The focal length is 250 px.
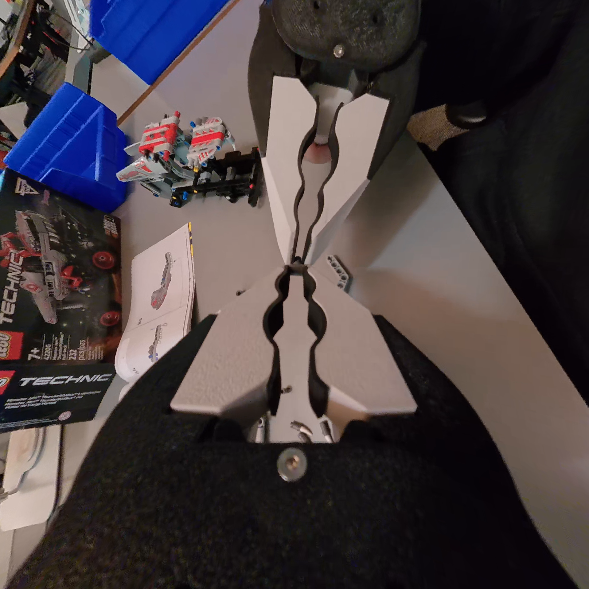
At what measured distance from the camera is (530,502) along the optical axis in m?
0.143

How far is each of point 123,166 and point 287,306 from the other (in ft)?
1.509

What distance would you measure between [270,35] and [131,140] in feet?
1.685

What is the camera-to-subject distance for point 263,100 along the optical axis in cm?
13.3

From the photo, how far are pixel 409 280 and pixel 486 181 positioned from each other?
101 millimetres

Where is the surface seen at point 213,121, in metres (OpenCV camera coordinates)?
(-0.084, -0.179, 0.256)

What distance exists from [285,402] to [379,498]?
7.51 inches

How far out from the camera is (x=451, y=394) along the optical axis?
0.068 m

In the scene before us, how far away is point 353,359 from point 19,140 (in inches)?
30.76

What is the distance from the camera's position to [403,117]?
134 millimetres

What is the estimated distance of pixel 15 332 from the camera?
0.265 metres

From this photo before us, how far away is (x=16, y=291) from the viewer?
0.914 feet

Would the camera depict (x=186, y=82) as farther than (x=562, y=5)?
Yes

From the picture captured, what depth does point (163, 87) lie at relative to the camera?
0.485 m

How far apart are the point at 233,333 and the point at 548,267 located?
196mm

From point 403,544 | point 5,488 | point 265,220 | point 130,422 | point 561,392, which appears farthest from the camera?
point 5,488

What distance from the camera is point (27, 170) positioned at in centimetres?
54.0

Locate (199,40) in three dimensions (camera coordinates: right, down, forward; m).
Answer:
(-0.175, -0.471, 0.459)

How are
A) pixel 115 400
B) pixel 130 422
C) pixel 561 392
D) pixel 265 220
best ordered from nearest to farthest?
pixel 130 422, pixel 561 392, pixel 265 220, pixel 115 400

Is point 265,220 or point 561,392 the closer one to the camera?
point 561,392

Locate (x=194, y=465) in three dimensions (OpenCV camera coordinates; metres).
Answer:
(-0.020, 0.034, 0.050)

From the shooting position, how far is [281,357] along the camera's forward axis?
0.778ft

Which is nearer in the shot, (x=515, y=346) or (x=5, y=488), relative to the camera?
(x=515, y=346)
